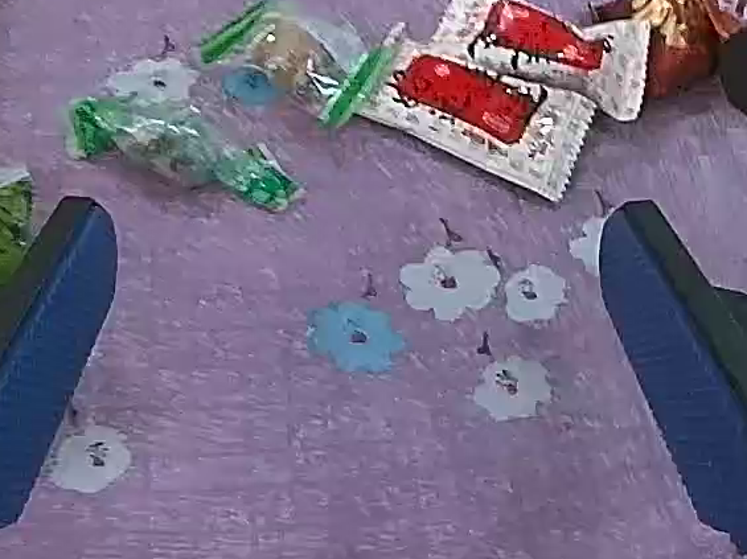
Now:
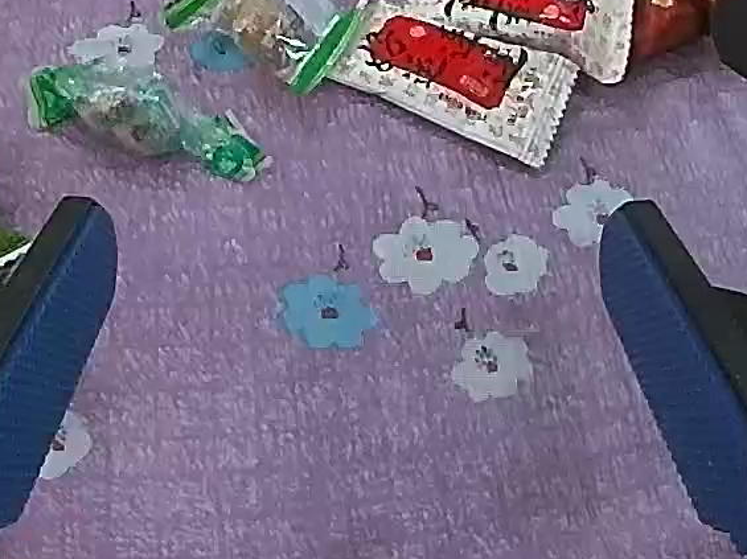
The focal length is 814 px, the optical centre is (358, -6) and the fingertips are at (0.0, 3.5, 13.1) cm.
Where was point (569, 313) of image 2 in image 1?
[585, 338]
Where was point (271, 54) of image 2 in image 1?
[303, 90]
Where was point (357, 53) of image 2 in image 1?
[385, 90]
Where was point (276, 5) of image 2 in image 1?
[308, 43]
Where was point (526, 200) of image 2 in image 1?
[545, 231]
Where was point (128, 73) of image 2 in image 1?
[166, 106]
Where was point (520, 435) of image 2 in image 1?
[538, 453]
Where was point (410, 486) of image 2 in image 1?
[434, 501]
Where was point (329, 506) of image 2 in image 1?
[358, 519]
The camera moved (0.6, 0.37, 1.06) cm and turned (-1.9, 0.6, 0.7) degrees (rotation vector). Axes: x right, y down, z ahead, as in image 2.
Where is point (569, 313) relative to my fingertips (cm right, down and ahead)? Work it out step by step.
Match in image 1: (585, 338)
Lens distortion: too large to triangulate
Depth by eye ≈ 19.1 cm
Right of the camera ≈ 5.4 cm
Down from the camera ≈ 8.1 cm
From the fingertips = (right, down, depth) - fingertips = (5.4, 8.1, 19.1) - (0.0, 3.5, 13.1) = (5.4, 4.6, 6.0) cm
Would closing now pinch that exact spot? no
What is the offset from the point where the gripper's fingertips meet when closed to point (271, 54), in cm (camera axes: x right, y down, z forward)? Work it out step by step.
Match in image 1: (303, 90)
Lens distortion: small
Without the rotation = (303, 90) rotated by (1.9, -0.6, -0.7) degrees = (296, 64)
Shift in x = 296 - 271 = 25 px
Pixels from centre = 296 - 358 = -62 px
Depth = (focal length * move right - pixels from centre * move ahead) / shift = (814 * 0.6 - (-62) * 1.06) / 25 = (488.4 - (-65.72)) / 25 = 554.12 / 25 = 22.2 cm
Right of the camera = (x - centre x) * depth / focal length = (271 - 358) * 22.2 / 814 = -2.4 cm
Down from the camera = (y - centre y) * depth / focal length = (54 - (-6)) * 22.2 / 814 = 1.6 cm
From the fingertips = (right, down, depth) - fingertips = (-2.4, 1.6, 22.2) - (0.0, 3.5, 13.1) = (-2.4, -1.9, 9.1) cm
Would closing now pinch that exact spot? no
